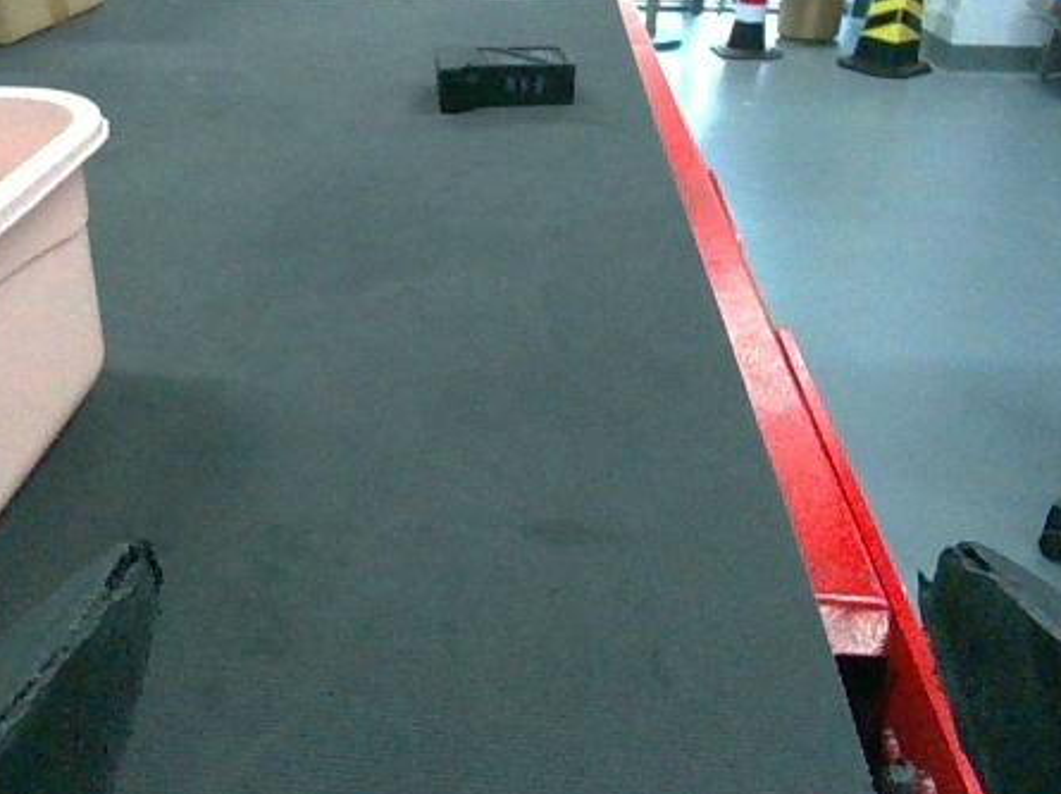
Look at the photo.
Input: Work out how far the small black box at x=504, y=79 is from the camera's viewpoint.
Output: 94.2 centimetres.
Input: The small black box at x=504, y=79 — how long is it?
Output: 13.9 centimetres.
